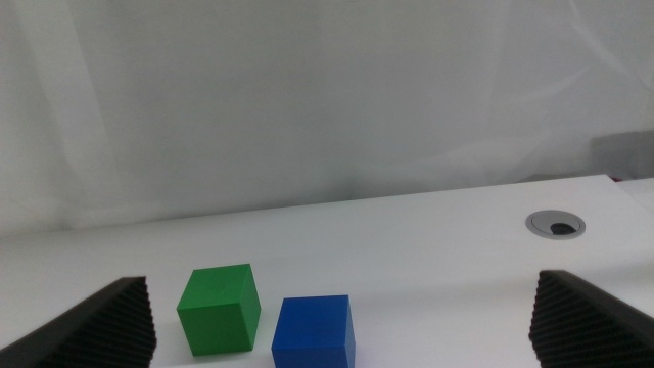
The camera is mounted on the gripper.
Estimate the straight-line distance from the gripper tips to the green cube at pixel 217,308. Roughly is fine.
Something like 0.26 metres.
